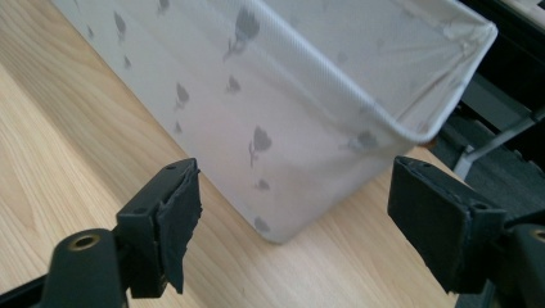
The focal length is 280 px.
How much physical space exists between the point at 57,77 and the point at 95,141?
100 mm

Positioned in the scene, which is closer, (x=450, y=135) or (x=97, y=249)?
(x=97, y=249)

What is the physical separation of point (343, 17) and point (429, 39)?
123 millimetres

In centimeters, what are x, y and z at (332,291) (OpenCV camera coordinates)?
(6.1, 13.9, 28.0)

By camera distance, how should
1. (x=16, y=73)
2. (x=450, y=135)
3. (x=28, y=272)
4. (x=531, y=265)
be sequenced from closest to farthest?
(x=531, y=265) → (x=28, y=272) → (x=16, y=73) → (x=450, y=135)

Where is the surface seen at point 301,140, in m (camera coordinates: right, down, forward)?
(0.019, -0.009, 0.181)

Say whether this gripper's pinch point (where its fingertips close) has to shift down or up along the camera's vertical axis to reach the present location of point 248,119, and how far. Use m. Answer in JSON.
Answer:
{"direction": "up", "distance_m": 0.031}

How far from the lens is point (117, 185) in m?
0.270

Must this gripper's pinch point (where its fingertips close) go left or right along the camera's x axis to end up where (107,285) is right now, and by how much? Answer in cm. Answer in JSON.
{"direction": "left", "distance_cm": 3.8}

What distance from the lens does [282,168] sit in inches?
8.13

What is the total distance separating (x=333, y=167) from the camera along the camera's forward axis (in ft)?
0.592

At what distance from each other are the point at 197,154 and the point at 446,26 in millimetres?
325

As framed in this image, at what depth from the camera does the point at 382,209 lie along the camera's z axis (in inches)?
14.12

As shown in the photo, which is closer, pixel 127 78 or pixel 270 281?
pixel 270 281

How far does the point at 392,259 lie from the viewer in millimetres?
322

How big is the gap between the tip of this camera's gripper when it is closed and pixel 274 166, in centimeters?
9.8

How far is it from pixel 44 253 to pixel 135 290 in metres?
0.219

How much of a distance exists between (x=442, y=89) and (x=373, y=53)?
0.114 m

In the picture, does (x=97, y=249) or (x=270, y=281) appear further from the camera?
(x=270, y=281)

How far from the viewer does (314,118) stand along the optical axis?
0.165 meters

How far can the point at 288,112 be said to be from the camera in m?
0.175

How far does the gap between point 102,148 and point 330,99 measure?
247 millimetres

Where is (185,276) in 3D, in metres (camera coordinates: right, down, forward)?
(-0.076, 0.109, 0.247)

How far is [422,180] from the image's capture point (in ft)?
0.263

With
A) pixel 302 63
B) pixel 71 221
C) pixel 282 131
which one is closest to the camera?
pixel 302 63

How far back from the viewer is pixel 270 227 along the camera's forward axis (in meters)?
0.264

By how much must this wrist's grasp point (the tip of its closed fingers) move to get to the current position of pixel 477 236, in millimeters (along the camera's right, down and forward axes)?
(39, 13, -47)
